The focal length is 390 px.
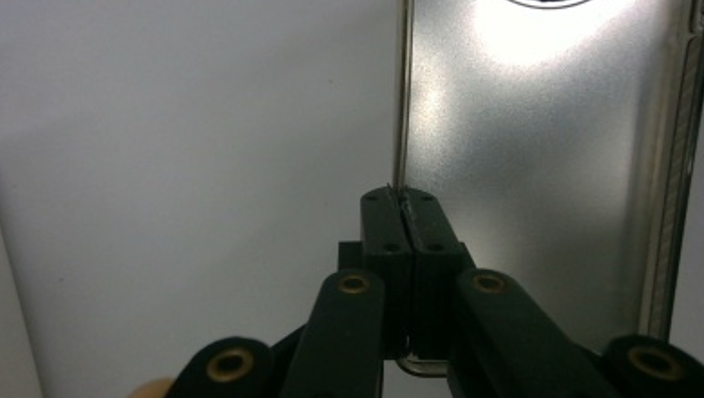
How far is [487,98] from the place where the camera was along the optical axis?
0.093m

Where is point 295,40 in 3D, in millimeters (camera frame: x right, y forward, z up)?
(-35, 247, 100)

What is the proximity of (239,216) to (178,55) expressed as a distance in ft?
0.403

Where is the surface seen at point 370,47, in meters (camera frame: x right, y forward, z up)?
(0.011, 0.241, 0.094)

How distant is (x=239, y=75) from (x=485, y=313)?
216mm

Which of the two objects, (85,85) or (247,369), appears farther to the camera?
(85,85)

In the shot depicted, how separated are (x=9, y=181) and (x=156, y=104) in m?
0.082

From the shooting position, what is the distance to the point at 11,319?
0.539ft

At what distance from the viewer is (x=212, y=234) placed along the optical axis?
7.45 inches

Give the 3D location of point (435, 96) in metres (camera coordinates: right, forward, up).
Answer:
(0.020, 0.095, 0.025)

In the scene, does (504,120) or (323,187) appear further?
(323,187)

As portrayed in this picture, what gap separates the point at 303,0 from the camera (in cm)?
26.4

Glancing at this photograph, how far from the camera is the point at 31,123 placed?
0.224 metres

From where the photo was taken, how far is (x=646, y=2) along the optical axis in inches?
3.43

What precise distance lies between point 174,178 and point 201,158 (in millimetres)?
17

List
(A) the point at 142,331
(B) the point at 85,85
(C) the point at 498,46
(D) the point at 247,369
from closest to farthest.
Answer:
(D) the point at 247,369 < (C) the point at 498,46 < (A) the point at 142,331 < (B) the point at 85,85

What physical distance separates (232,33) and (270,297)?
6.83 inches

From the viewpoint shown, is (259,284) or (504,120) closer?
(504,120)

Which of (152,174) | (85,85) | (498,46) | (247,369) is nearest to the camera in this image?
(247,369)

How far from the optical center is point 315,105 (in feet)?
0.730

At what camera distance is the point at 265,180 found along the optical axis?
20.2 centimetres

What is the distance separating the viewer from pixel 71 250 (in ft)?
0.617
